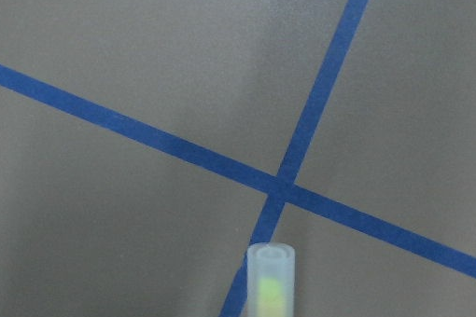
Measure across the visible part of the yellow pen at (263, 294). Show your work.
True size ≈ 1.6 cm
Opposite edges: (247, 294), (294, 294)
Size in pixels = 294 − 247 = 47 px
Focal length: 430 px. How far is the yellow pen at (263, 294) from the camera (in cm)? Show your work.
Depth = focal length × true size / size in pixels = 430 × 1.6 / 47 = 14.6 cm
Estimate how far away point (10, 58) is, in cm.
22.4
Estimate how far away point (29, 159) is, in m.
0.223
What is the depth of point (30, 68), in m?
0.224
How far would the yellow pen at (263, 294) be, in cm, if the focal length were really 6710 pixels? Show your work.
Depth = focal length × true size / size in pixels = 6710 × 1.6 / 47 = 228.4 cm
